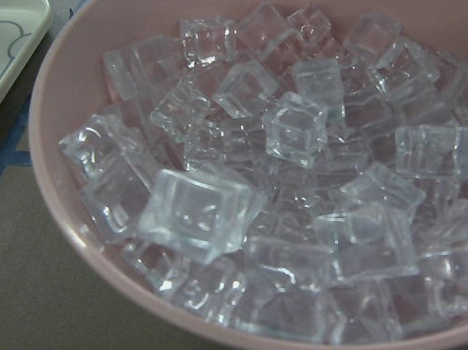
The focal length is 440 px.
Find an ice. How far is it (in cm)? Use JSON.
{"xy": [294, 123], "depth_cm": 19.0}
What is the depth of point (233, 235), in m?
0.135
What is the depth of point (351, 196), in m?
0.164
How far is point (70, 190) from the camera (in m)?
0.145
